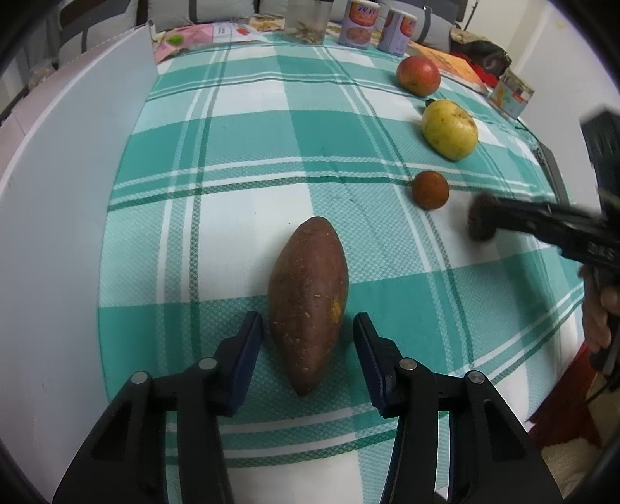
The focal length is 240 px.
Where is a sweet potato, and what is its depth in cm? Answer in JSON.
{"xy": [307, 300], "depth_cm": 10.0}
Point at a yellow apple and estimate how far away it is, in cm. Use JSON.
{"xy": [449, 129], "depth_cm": 17.9}
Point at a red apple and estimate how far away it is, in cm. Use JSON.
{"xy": [419, 76], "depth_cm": 23.3}
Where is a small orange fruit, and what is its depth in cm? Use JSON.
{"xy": [430, 190], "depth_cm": 16.0}
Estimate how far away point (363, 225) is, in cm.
15.8
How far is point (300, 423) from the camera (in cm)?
10.5
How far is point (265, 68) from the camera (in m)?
0.247
